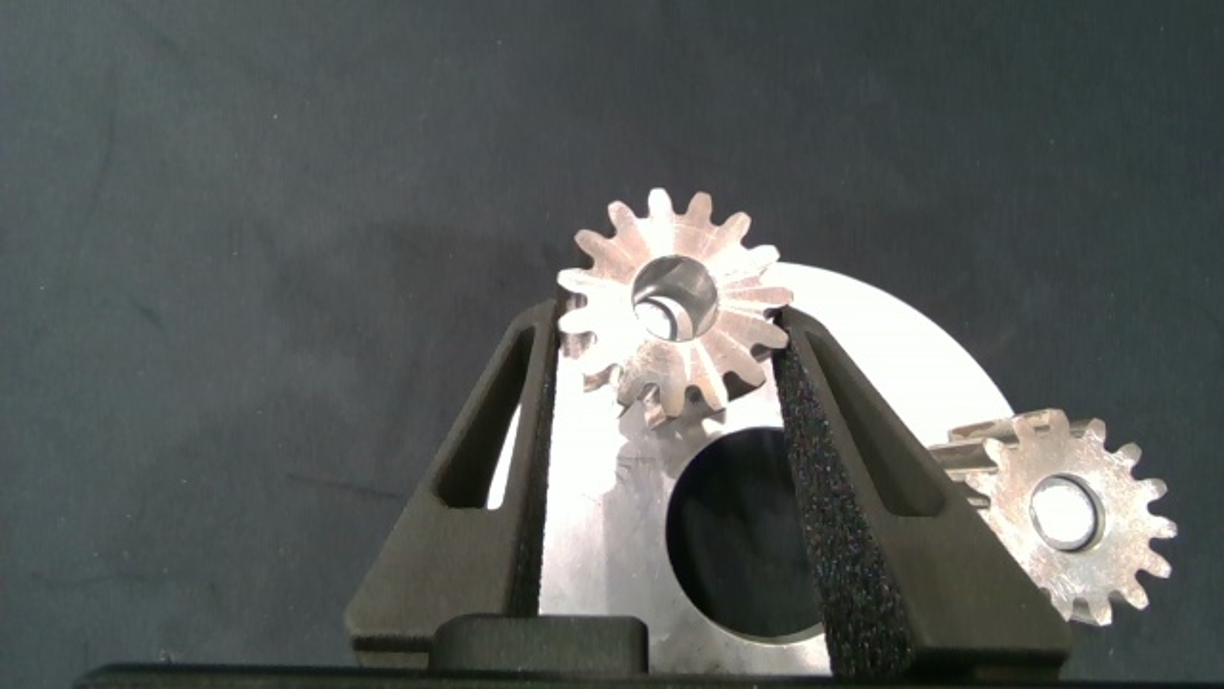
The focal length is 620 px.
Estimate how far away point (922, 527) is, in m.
0.075
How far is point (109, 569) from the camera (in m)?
0.156
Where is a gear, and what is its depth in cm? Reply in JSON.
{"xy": [674, 314], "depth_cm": 12.6}
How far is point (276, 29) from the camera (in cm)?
19.1
